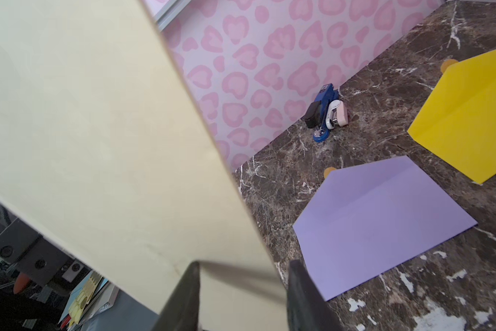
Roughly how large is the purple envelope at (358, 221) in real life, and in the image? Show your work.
Real size ≈ 21.9 cm
Edge pixels: (301, 250), (435, 183)
Size in pixels = √((435 - 301)² + (250 - 183)²) = 150 px
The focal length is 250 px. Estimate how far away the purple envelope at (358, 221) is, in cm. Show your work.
Depth = focal length × real size / size in pixels = 250 × 21.9 / 150 = 36.5 cm
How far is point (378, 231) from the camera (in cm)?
35.8
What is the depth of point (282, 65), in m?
0.648
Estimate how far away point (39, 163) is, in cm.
7.2
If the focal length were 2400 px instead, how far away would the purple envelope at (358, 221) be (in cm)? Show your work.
Depth = focal length × real size / size in pixels = 2400 × 21.9 / 150 = 350.4 cm
